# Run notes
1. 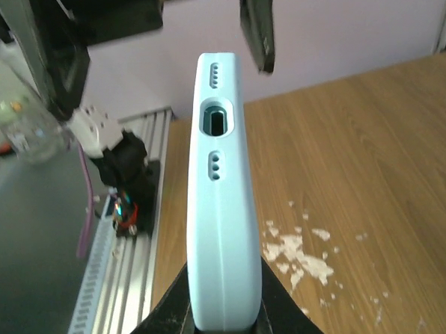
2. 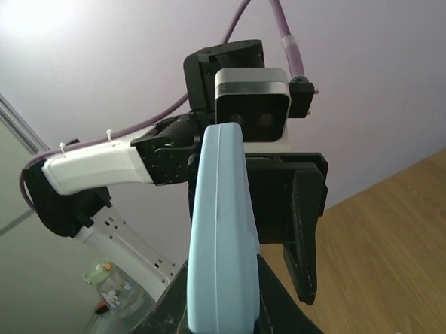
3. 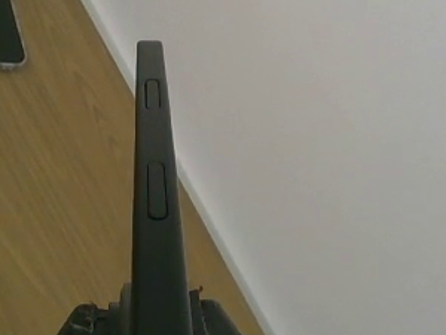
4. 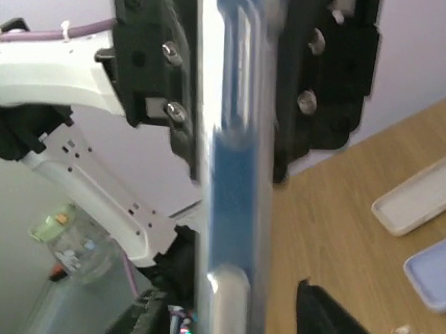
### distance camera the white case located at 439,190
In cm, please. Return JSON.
{"estimate_cm": 52.6}

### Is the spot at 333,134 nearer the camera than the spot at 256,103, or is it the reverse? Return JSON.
{"estimate": "spot at 256,103"}

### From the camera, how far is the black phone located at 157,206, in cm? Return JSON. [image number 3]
{"estimate_cm": 10.1}

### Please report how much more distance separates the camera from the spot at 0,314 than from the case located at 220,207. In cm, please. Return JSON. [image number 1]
{"estimate_cm": 43.2}

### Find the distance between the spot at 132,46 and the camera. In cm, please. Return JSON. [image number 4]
{"estimate_cm": 16.2}

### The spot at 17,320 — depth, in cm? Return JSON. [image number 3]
{"estimate_cm": 38.5}

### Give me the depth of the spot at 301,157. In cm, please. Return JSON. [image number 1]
{"estimate_cm": 56.7}

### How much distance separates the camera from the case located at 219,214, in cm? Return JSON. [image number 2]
{"estimate_cm": 6.9}

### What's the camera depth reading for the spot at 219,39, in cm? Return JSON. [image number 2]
{"estimate_cm": 63.9}

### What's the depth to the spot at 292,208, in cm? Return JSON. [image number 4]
{"estimate_cm": 68.9}

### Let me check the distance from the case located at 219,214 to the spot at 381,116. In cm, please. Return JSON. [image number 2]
{"estimate_cm": 72.7}

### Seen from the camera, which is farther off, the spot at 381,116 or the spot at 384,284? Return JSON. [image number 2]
{"estimate": "spot at 381,116"}

